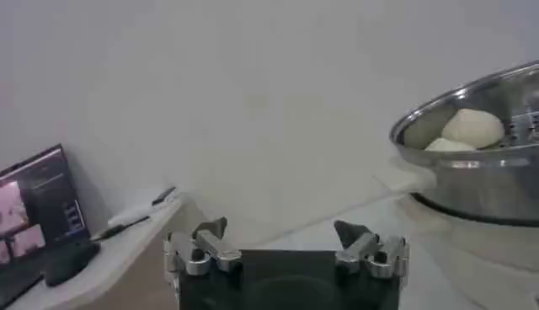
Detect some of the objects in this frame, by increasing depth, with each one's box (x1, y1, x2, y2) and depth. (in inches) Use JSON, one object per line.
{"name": "stainless steel steamer pot", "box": [390, 61, 539, 227], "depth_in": 9.3}
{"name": "white steamed bun", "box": [425, 138, 476, 152], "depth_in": 13.1}
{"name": "white steamed bun", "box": [441, 109, 504, 148], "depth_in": 15.0}
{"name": "black computer mouse", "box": [44, 241, 100, 286], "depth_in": 19.1}
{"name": "black monitor", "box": [0, 145, 89, 270], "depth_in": 28.0}

